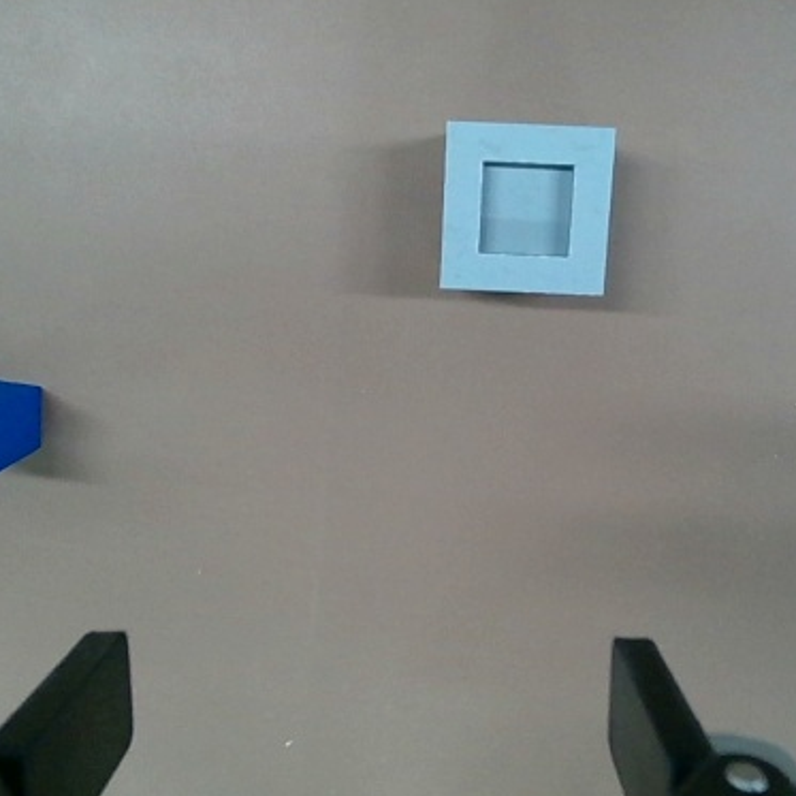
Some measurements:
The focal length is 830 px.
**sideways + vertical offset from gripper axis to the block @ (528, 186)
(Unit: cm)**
Right by 5.9cm, up by 10.6cm

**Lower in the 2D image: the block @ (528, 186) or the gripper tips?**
The gripper tips

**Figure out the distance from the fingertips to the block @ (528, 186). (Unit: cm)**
Roughly 34.0cm

